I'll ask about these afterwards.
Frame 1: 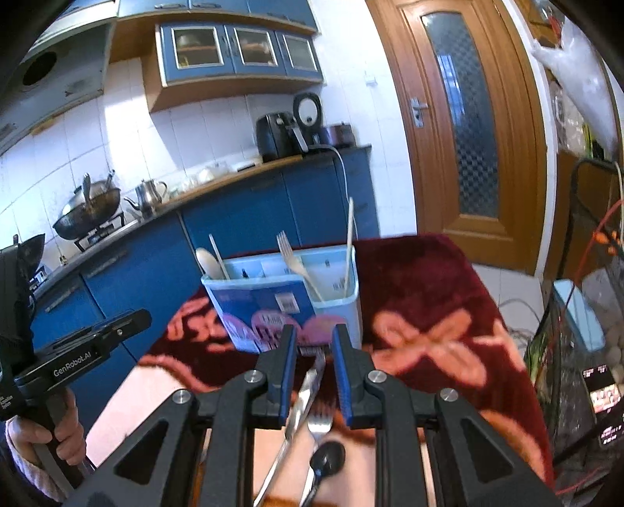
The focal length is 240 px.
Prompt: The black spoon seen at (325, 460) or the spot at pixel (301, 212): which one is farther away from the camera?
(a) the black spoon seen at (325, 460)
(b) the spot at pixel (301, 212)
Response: b

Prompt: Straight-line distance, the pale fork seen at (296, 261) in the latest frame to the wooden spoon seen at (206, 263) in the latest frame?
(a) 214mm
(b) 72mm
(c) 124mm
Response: c

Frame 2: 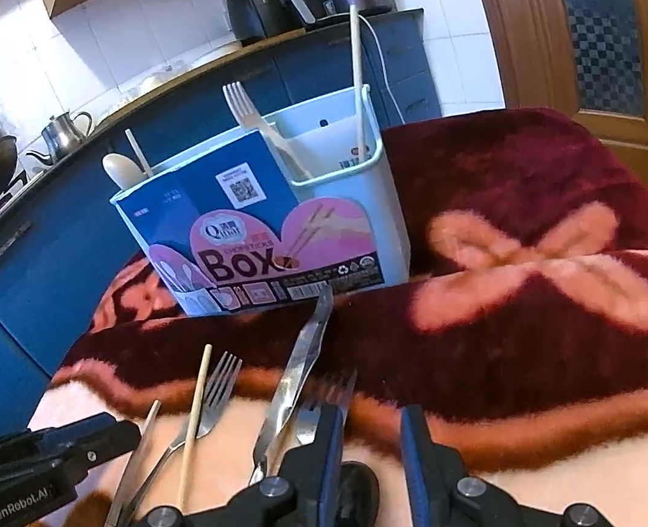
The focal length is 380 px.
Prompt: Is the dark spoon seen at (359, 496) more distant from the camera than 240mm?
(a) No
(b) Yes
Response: a

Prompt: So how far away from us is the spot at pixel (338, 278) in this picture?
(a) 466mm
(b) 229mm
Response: b

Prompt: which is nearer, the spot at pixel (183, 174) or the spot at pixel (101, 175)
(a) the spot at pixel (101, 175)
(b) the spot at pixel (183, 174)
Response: b

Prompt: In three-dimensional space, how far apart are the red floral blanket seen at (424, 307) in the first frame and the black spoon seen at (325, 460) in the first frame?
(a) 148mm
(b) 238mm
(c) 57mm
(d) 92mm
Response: b

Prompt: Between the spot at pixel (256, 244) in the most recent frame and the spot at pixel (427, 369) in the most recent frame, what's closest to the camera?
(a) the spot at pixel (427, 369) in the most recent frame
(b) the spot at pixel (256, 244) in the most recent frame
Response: a

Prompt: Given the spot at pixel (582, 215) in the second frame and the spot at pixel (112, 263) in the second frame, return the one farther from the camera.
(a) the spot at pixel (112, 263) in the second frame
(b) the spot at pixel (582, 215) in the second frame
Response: a

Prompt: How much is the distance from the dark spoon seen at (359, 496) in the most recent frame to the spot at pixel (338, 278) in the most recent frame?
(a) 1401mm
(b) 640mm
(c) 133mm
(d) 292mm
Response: c

